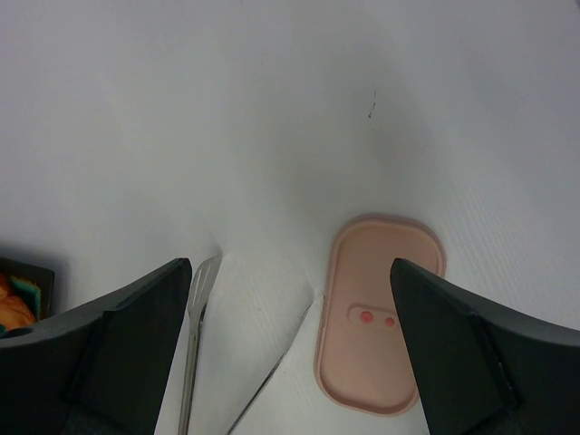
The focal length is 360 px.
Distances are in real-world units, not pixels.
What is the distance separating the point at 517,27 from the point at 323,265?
0.260m

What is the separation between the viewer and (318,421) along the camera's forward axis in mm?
355

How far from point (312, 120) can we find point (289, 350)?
0.226 meters

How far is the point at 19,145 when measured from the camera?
0.413m

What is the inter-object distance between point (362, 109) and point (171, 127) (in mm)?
194

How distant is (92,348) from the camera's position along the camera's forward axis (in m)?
0.079

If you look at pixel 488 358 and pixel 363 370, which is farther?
pixel 363 370

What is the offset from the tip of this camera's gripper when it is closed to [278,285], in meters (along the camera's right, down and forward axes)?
(-0.013, 0.044, 0.204)

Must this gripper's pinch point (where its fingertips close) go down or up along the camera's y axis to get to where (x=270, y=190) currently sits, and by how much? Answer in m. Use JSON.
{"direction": "up", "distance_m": 0.049}

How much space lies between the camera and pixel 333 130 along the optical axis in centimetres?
33.0

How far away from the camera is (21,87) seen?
0.407 meters

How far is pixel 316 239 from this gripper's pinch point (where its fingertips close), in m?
0.193

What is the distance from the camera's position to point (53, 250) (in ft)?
1.354

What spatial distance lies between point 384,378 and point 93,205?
1.174 ft

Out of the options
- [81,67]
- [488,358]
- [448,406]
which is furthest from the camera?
[81,67]

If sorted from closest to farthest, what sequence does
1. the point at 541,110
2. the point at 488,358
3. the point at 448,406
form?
the point at 488,358
the point at 448,406
the point at 541,110

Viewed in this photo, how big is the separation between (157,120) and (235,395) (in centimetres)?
30.1

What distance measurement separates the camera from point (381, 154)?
0.322m

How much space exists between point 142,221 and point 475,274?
0.335m

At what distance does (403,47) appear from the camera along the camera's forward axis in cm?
31.1

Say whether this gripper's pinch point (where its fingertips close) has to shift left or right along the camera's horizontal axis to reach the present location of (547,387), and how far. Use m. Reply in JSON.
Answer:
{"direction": "right", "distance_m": 0.045}

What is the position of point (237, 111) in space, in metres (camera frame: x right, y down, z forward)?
(-0.055, -0.109, 0.350)

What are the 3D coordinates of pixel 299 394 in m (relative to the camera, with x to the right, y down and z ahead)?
(0.006, 0.175, 0.357)

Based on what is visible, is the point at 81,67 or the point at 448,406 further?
the point at 81,67

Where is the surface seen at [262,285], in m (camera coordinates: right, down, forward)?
(-0.032, 0.065, 0.357)

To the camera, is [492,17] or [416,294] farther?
[492,17]

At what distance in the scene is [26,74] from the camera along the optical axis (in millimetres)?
404
